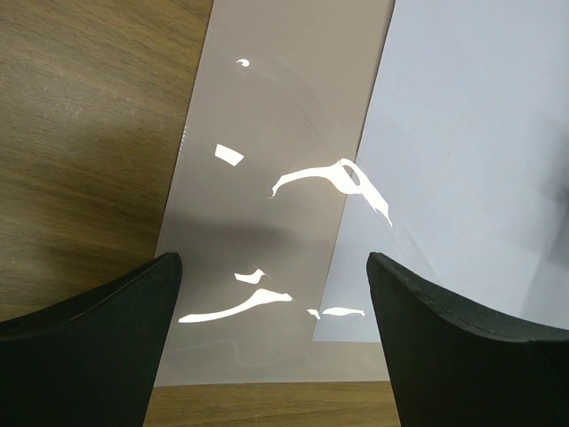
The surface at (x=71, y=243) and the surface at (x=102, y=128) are 4.6 centimetres apart.
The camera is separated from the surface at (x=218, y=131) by 15.2 centimetres.
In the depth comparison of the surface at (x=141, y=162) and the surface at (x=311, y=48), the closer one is the surface at (x=141, y=162).
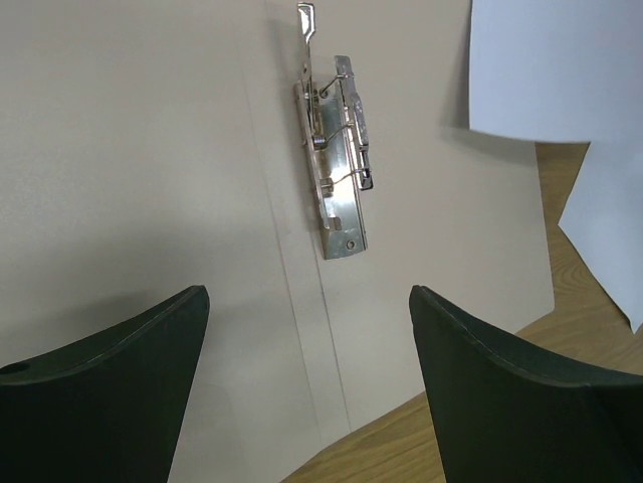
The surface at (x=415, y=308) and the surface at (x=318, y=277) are 8.4 centimetres apart.
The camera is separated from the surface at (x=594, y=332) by 39.8 centimetres.
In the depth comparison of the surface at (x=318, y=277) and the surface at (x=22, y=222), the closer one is the surface at (x=22, y=222).
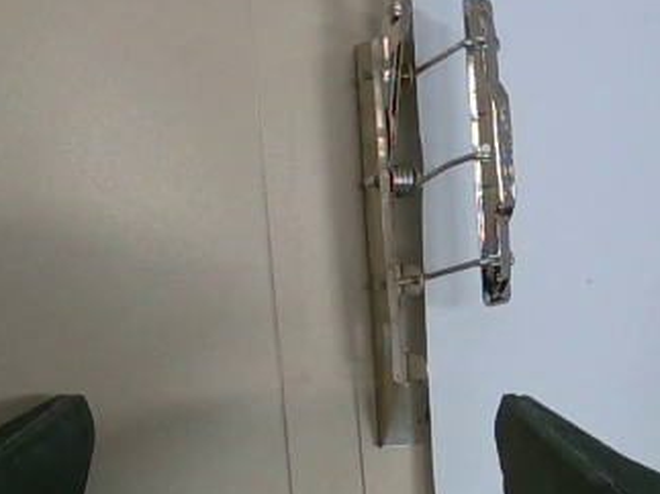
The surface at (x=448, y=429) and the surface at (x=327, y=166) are 7.8 centimetres apart.
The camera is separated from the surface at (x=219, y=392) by 16.9 centimetres.
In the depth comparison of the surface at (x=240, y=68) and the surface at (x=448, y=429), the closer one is the surface at (x=240, y=68).
